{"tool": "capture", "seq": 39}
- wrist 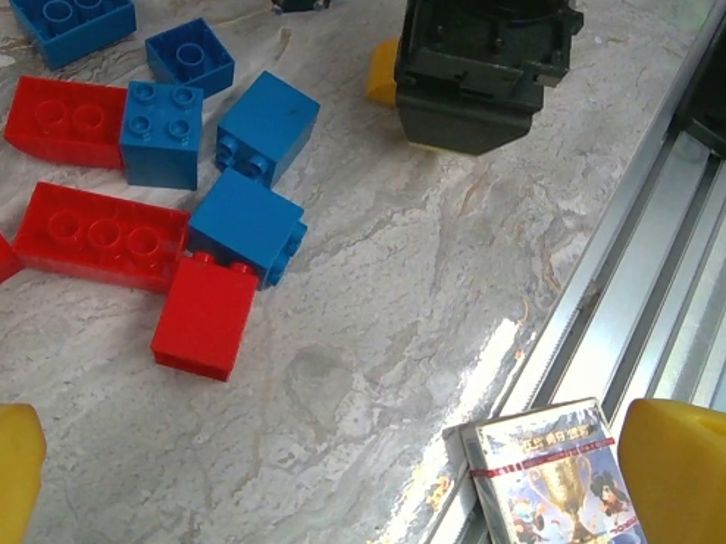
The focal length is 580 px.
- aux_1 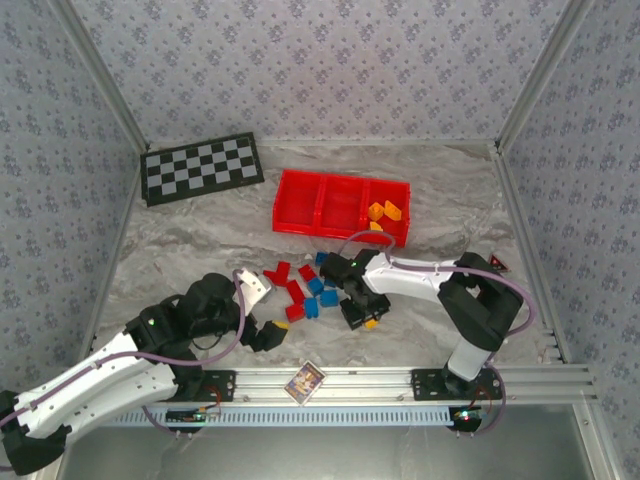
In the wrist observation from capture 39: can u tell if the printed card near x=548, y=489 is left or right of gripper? right
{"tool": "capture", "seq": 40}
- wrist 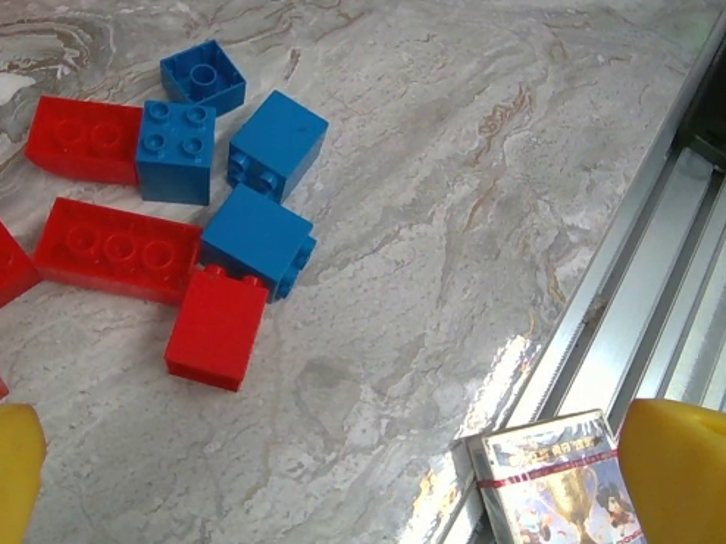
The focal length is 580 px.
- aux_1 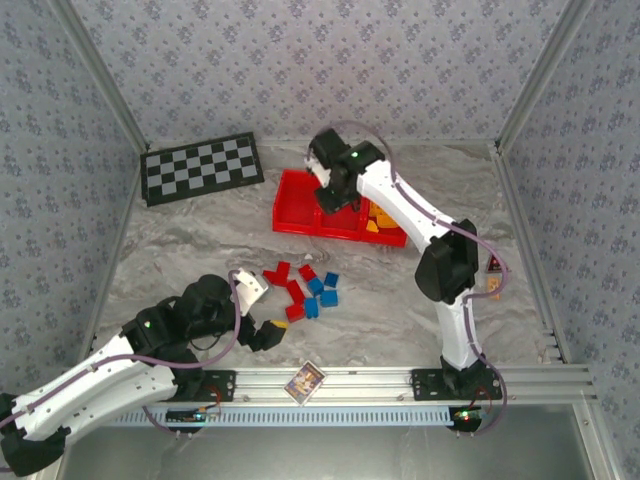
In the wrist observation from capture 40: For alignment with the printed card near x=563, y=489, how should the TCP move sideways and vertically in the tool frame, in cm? right: 9.8, down: 13.1
